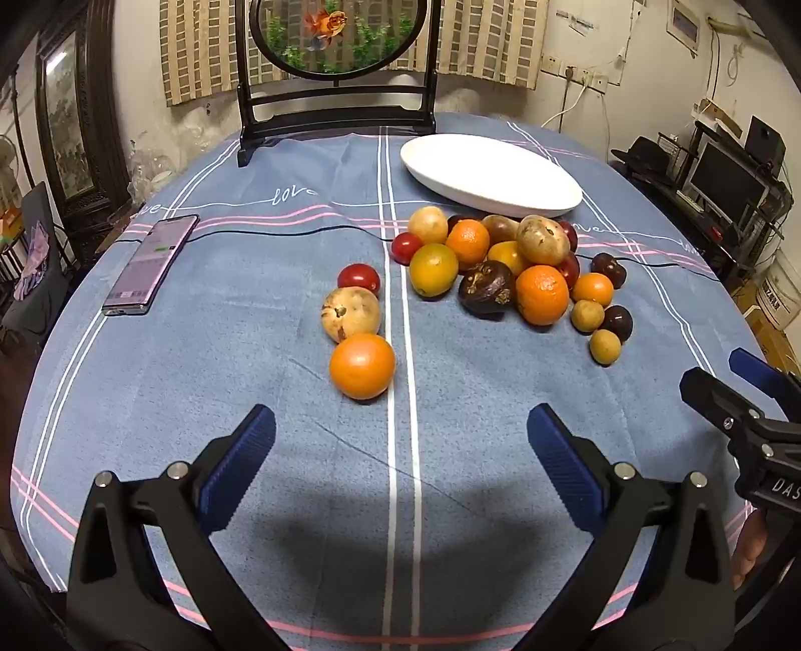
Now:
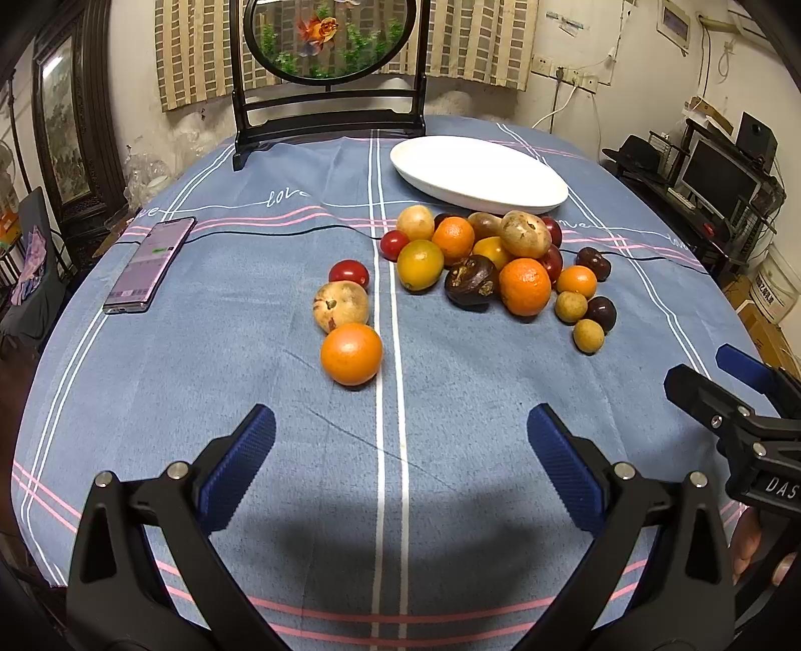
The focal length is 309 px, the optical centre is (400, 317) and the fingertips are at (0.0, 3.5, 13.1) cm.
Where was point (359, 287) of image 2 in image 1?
[370, 293]
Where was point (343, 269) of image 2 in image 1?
[353, 273]
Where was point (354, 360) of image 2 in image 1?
[365, 373]
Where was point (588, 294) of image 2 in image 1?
[605, 302]
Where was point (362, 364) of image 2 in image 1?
[374, 378]
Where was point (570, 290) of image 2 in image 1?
[587, 299]
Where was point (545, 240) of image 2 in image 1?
[564, 246]
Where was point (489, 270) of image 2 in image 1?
[506, 277]
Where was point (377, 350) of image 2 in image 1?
[389, 362]
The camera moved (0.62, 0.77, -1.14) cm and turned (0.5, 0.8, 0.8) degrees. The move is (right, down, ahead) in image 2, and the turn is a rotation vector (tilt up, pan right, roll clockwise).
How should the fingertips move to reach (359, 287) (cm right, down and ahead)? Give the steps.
In image 1: (370, 293)
Lens distortion: small
Corrected for the turn = (370, 293) rotated by (-0.5, -0.8, -0.8) degrees = (365, 296)
Disparity in y = 296 - 287 = 9 px, too small to triangulate
Depth by eye ≈ 21.4 cm
Right of the camera = (x - centre x) · depth / focal length = (359 - 400) · 21.4 / 309 = -2.8 cm
Down from the camera = (y - centre y) · depth / focal length = (287 - 317) · 21.4 / 309 = -2.1 cm
Offset = (right, down, depth) - fingertips = (-2.8, -2.1, 21.4) - (0.0, 3.5, 13.1) = (-2.8, -5.6, 8.3) cm
Is that point where the fingertips would close? no
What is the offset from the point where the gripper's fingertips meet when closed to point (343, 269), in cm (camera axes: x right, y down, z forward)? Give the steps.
In image 1: (353, 273)
Lens distortion: small
Corrected for the turn = (353, 273) rotated by (-0.5, -0.8, -0.8) degrees = (348, 276)
Disparity in y = 276 - 269 = 7 px, too small to triangulate
Depth by eye ≈ 23.2 cm
Right of the camera = (x - centre x) · depth / focal length = (343 - 400) · 23.2 / 309 = -4.3 cm
Down from the camera = (y - centre y) · depth / focal length = (269 - 317) · 23.2 / 309 = -3.6 cm
Offset = (right, down, depth) - fingertips = (-4.3, -3.6, 23.2) - (0.0, 3.5, 13.1) = (-4.3, -7.1, 10.1) cm
Is that point where the fingertips would close? no
